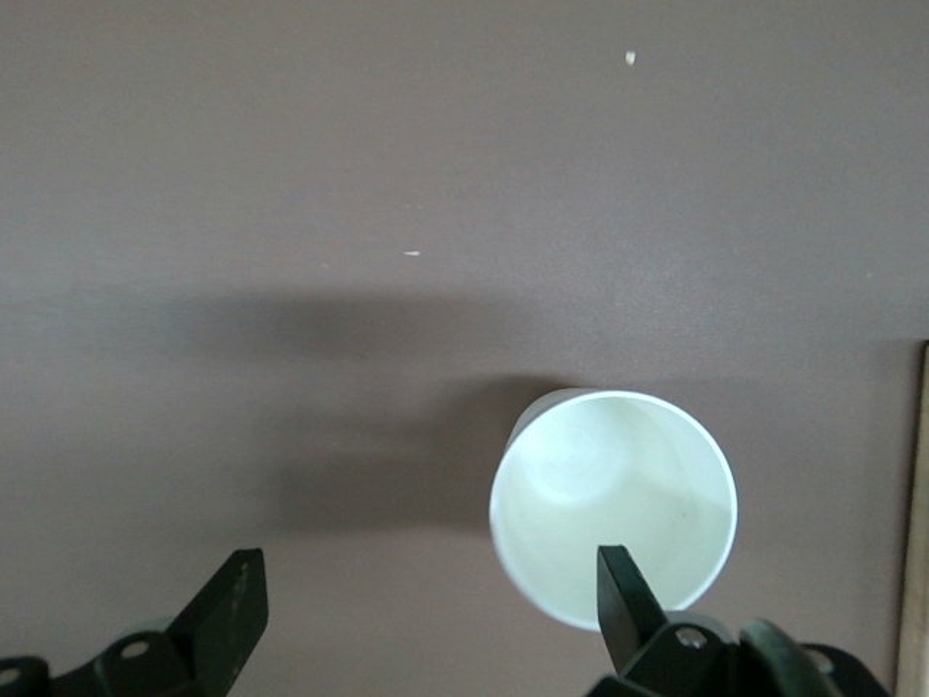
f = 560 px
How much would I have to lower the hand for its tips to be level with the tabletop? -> 9 cm
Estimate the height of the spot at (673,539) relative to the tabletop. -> 5 cm
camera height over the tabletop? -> 25 cm
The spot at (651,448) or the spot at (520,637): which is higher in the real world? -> the spot at (651,448)
